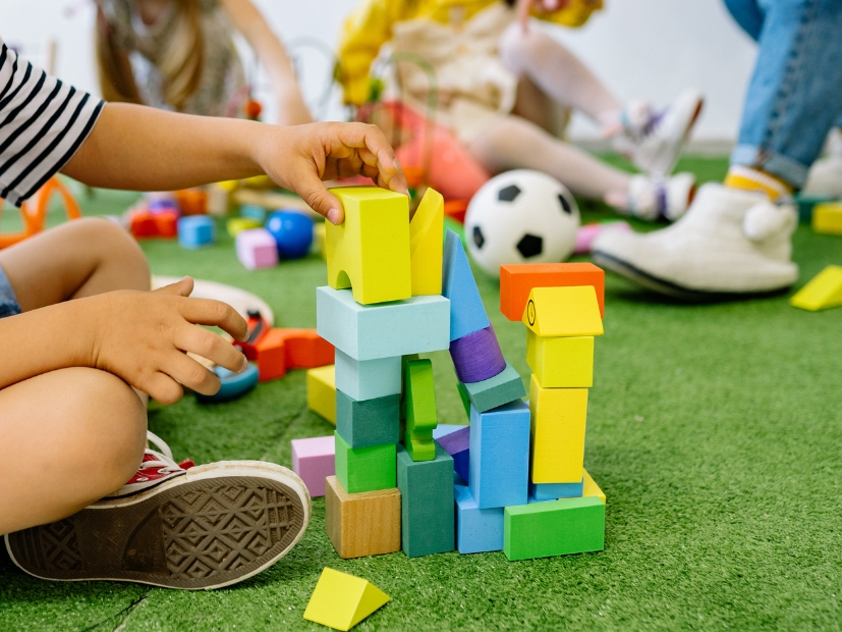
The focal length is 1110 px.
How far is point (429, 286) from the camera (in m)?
0.604
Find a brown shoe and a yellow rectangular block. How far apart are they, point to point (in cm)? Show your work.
Brown shoe: pixel (176, 529), depth ≈ 60.1 cm
Yellow rectangular block: pixel (371, 246), depth ≈ 56.9 cm
Difference across the image ≈ 18.4 cm
Depth difference = 60.1 − 56.9 = 3.2 cm
Straight-line distance = √(difference across the image² + depth difference²) = √(18.4² + 3.2²) = 18.7 cm
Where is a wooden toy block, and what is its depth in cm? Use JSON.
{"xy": [382, 324], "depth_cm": 58.3}
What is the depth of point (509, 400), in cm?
61.4
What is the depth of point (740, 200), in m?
1.067
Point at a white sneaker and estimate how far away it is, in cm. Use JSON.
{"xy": [711, 248], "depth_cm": 106.1}
